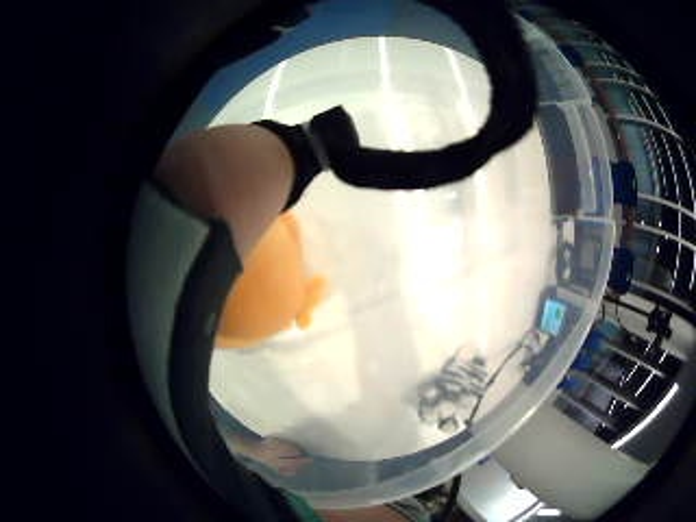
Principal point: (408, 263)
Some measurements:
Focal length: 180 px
The range from the camera to pixel (512, 255) is 0.30 meters.
Measured from the camera, pixel (475, 251) is 0.27 meters away.
Going straight from pixel (405, 281) to pixel (496, 353) covers 0.30 meters.
